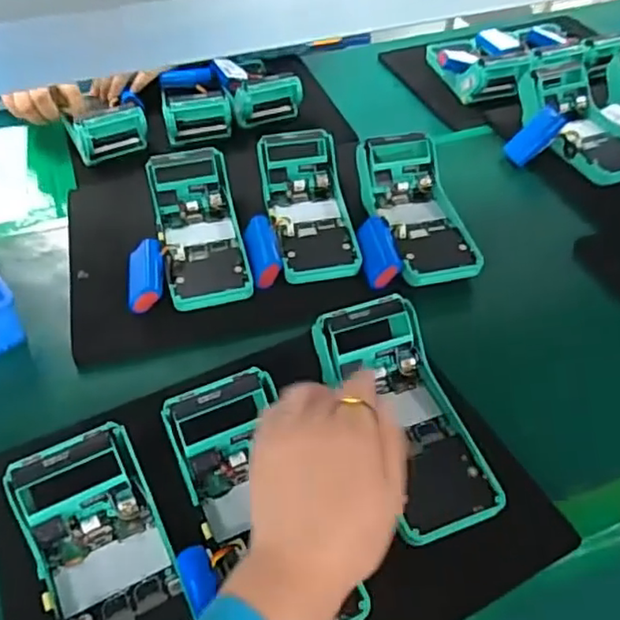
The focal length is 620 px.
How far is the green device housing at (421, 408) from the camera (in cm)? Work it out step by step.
Edge pixels: (349, 306), (459, 530)
Physical size ≈ 17.8 cm
Size in the image = √((459 − 349)² + (530 − 306)²) = 250 px
Distance from the camera = focal length × physical size / size in the image = 620 × 17.8 / 250 = 44.1 cm
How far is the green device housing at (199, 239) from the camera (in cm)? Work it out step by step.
Edge pixels: (183, 150), (214, 307)
Physical size ≈ 15.0 cm
Size in the image = √((214 − 183)² + (307 − 150)²) = 160 px
Distance from the camera = focal length × physical size / size in the image = 620 × 15.0 / 160 = 58.1 cm
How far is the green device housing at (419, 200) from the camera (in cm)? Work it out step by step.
Edge pixels: (381, 136), (445, 282)
Physical size ≈ 15.6 cm
Size in the image = √((445 − 381)² + (282 − 136)²) = 159 px
Distance from the camera = focal length × physical size / size in the image = 620 × 15.6 / 159 = 60.8 cm
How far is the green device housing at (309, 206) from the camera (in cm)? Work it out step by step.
Edge pixels: (289, 131), (326, 280)
Physical size ≈ 14.9 cm
Size in the image = √((326 − 289)² + (280 − 131)²) = 154 px
Distance from the camera = focal length × physical size / size in the image = 620 × 14.9 / 154 = 60.0 cm
